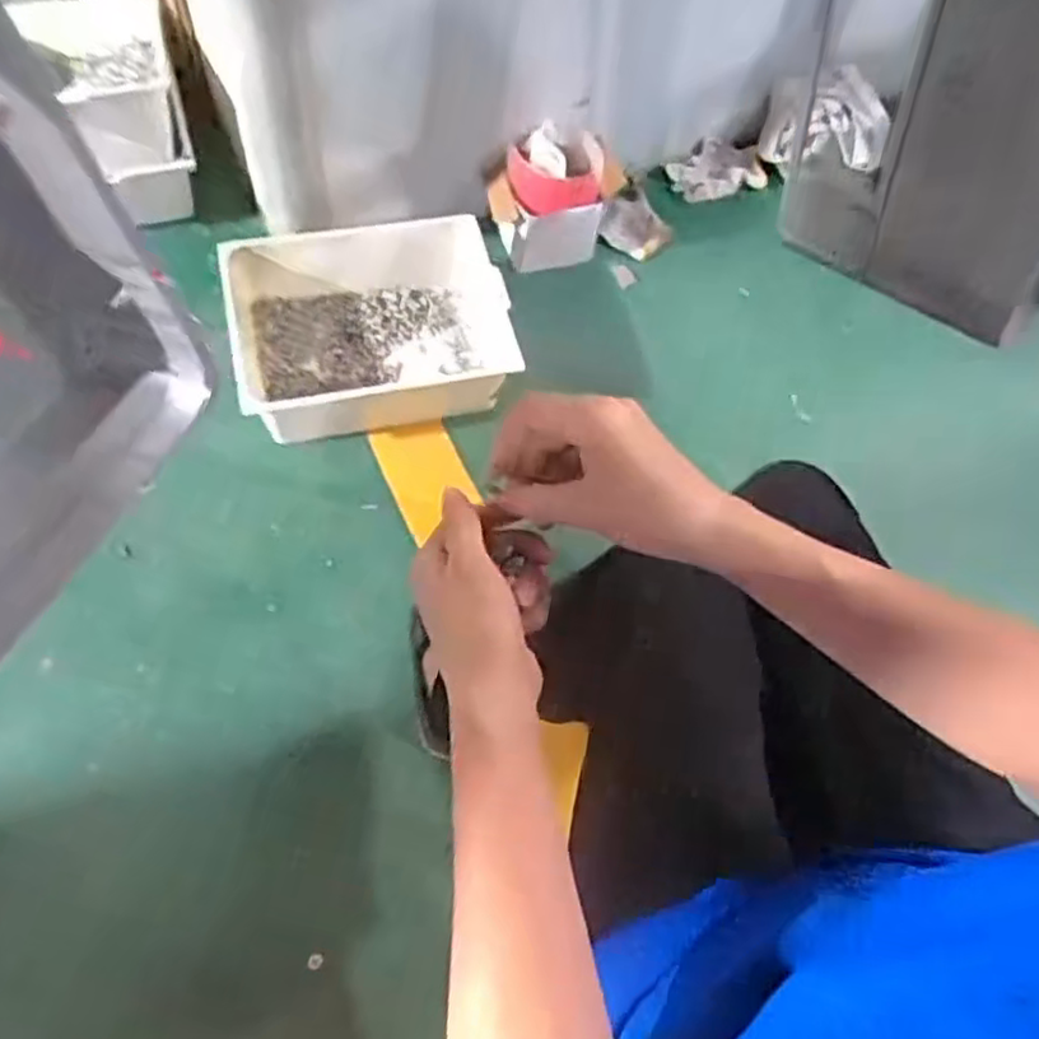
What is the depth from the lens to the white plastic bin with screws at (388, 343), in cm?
114.7
